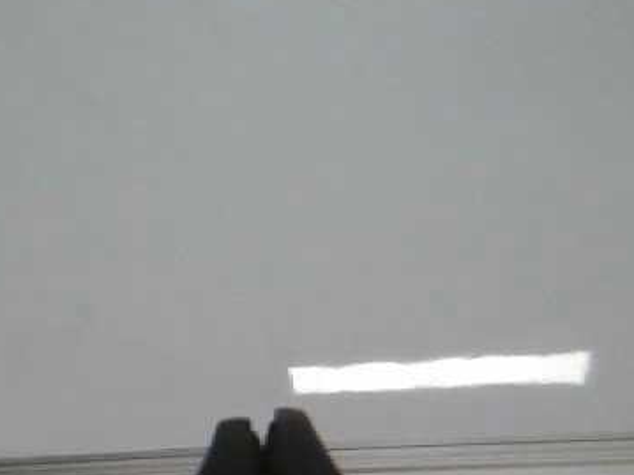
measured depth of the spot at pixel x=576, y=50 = 329mm
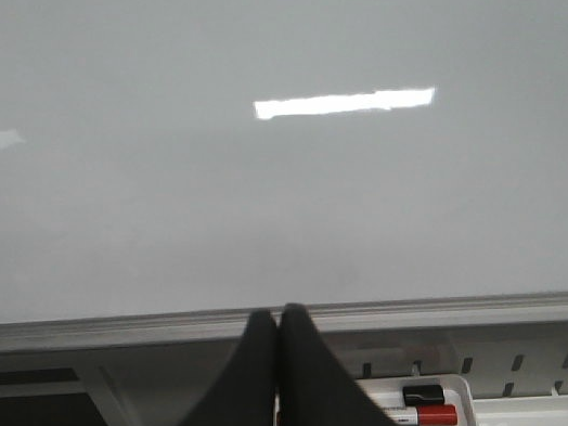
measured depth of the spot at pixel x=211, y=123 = 304mm
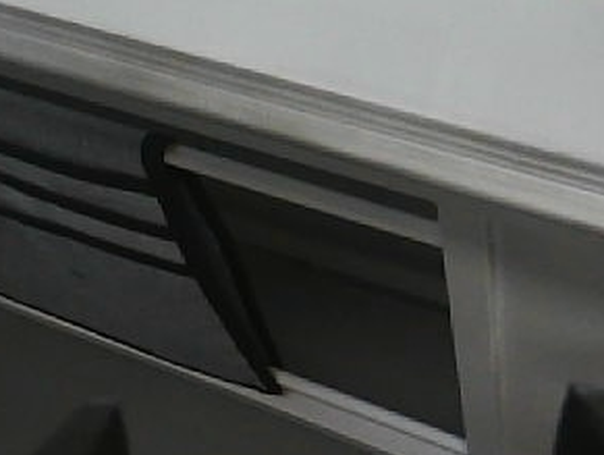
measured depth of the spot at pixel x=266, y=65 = 310mm
